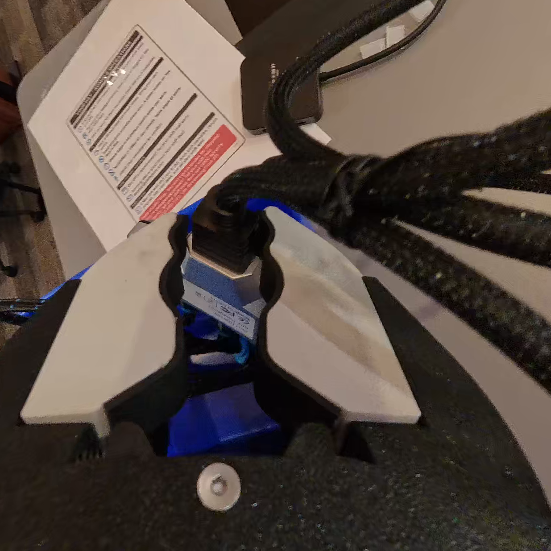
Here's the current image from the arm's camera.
Q1. Depth to the spot at pixel (104, 287), please. Report lengths in centimetres.
A1. 8.5 centimeters

Q2. Is the spot at pixel (165, 18) farther from the camera than the silver connector block at pixel (221, 282), or is it the other way around?
A2. the spot at pixel (165, 18)

Q3. Estimate the distance from the camera to the spot at pixel (68, 148). Report lengths in centimetres.
A3. 34.5 centimeters

Q4. What's the straight distance from the spot at pixel (142, 255) over to the silver connector block at pixel (221, 282) in centimetres?
A4. 4.2 centimeters

